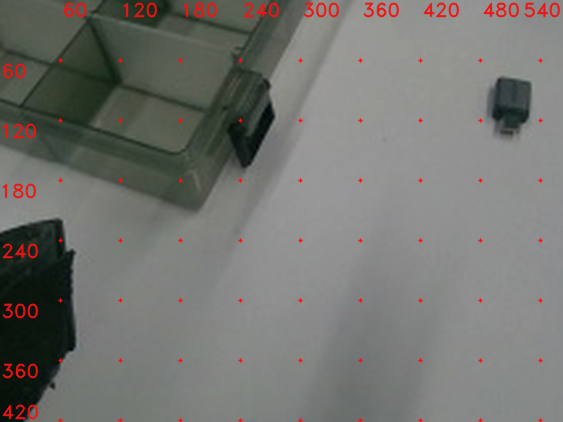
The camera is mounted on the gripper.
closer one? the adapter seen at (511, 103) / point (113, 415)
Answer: Point (113, 415).
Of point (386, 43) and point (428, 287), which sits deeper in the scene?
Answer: Point (386, 43).
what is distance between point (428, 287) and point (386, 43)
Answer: 4.8 inches.
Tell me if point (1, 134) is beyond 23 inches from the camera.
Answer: No.
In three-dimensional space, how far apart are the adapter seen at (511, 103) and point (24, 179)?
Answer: 8.1 inches.
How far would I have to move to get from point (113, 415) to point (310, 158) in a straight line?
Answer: 4.8 inches.
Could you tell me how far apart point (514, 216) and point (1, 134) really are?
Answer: 8.3 inches.
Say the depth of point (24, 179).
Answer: 9.3 inches.
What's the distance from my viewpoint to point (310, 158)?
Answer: 9.4 inches.
